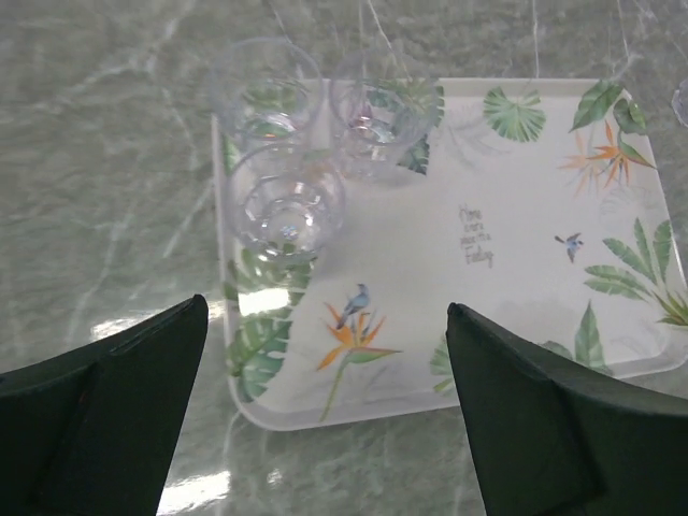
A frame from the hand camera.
For this image, determine the depth of the tray near x=516, y=280.
=> 40cm
Camera-to-surface at x=517, y=238 range?
=> 41cm
In this image, which is closer: the surface at x=667, y=274 or the surface at x=342, y=302?
=> the surface at x=342, y=302
Depth to the surface at x=459, y=320, please.
=> 14cm
distance the tray near x=516, y=280 and the surface at x=106, y=65
=> 43cm
Please tell me the depth of the surface at x=241, y=100 as seen from the camera.
=> 39cm
In this picture, how far from the camera is the surface at x=56, y=272?
=> 34cm
Estimate depth: the surface at x=106, y=65.
=> 38cm
